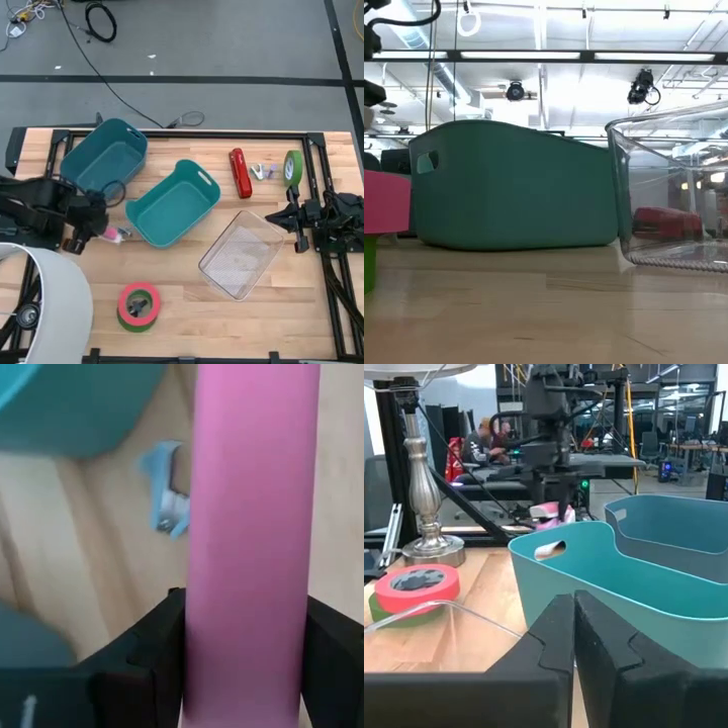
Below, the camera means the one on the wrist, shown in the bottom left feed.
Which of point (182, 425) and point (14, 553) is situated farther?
point (14, 553)

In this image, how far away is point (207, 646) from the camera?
0.076 m

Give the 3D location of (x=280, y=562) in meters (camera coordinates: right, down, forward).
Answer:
(0.023, 0.004, 0.074)

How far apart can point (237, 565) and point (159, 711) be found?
35 millimetres

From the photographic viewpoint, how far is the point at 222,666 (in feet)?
0.249

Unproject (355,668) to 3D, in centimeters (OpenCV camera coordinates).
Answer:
(3.4, 2.4, 6.0)

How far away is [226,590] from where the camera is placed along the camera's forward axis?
7.5 centimetres

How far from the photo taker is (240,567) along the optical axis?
0.246ft

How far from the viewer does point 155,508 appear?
20.2cm

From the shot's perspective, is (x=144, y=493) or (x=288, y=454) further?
(x=144, y=493)

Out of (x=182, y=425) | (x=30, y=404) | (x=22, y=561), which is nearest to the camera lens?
(x=30, y=404)

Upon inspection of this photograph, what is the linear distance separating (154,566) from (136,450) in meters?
0.076

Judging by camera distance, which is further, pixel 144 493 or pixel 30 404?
pixel 144 493

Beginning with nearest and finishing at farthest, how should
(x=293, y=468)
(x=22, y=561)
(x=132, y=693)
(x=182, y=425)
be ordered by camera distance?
1. (x=132, y=693)
2. (x=293, y=468)
3. (x=182, y=425)
4. (x=22, y=561)

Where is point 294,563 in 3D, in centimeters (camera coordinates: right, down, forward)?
(2.6, 0.4, 7.5)

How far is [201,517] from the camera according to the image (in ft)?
0.249

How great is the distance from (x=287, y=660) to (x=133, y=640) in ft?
0.119

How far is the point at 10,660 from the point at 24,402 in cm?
12.1

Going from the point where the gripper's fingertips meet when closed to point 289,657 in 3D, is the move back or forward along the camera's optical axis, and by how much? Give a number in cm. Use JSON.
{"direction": "back", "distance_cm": 3.2}

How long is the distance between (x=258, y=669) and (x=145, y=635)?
0.028 m

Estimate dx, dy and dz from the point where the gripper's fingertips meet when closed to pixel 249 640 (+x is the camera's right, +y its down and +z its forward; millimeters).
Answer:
(-4, 2, -33)

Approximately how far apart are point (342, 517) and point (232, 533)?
5.96 inches

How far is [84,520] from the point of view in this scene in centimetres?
22.2

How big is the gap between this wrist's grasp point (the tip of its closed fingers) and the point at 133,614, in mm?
126

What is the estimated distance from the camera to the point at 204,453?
0.075m

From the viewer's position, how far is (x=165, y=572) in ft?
0.707

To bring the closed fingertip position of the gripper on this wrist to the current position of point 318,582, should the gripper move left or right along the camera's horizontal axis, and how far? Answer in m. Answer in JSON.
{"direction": "right", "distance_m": 0.068}
